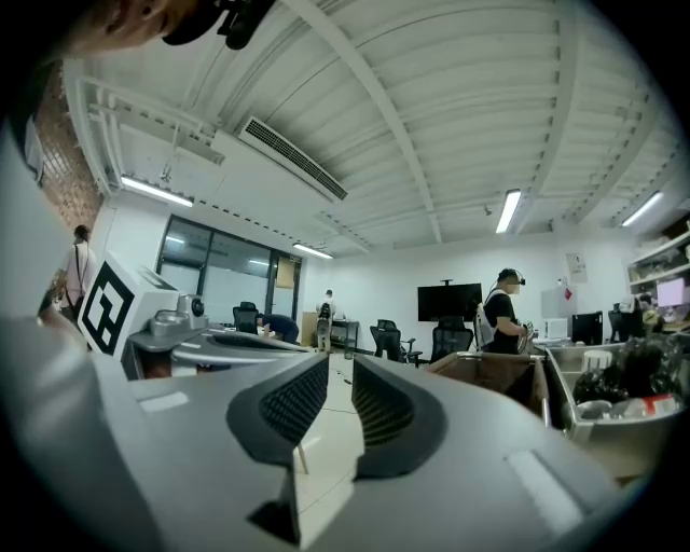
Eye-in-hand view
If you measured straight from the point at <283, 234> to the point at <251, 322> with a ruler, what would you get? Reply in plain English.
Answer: 229 centimetres or so.
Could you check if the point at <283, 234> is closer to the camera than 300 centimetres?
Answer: No.
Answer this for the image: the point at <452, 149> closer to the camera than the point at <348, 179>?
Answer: Yes.
